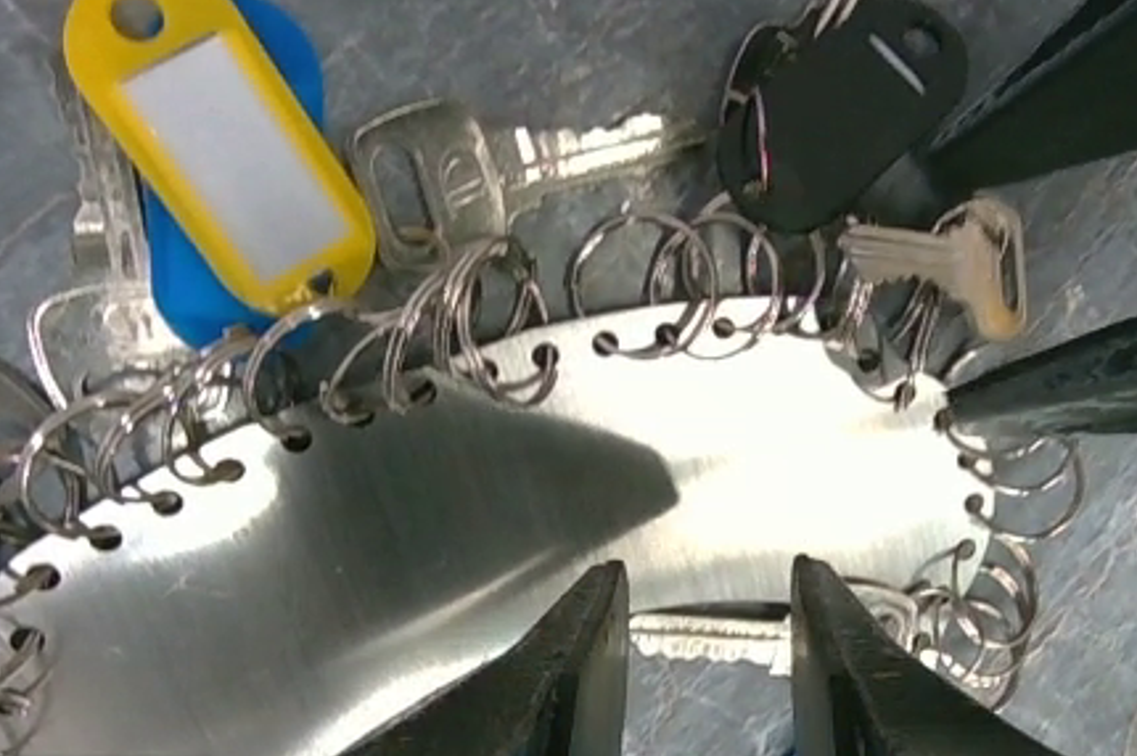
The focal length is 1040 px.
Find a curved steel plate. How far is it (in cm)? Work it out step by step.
Location: (265, 625)
Opposite edges: (54, 671), (941, 389)
Size in the image = √((941 − 54)² + (671 − 389)²) = 931 px
True size ≈ 14.6 cm
Depth = focal length × true size ÷ size in the image = 1040 × 14.6 ÷ 931 = 16.3 cm
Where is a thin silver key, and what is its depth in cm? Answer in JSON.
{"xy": [971, 255], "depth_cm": 17.5}
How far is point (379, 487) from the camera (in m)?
0.156
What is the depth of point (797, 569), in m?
0.157
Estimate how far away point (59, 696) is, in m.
0.150
